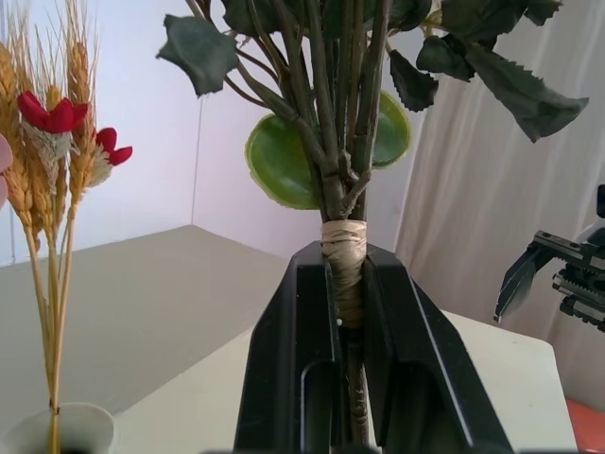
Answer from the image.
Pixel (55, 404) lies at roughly 18.9 cm from the camera.
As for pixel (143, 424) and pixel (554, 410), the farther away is pixel (554, 410).
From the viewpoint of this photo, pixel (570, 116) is 11.0 cm away.
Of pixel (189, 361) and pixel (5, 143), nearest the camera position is pixel (5, 143).
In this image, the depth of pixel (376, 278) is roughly 7.8 cm.
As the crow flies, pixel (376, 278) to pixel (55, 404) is 19.7 cm.
